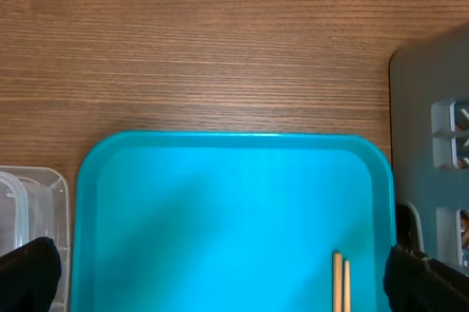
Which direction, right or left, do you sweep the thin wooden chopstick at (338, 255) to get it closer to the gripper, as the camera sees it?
Left.
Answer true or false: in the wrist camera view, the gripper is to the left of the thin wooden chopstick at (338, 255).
True.
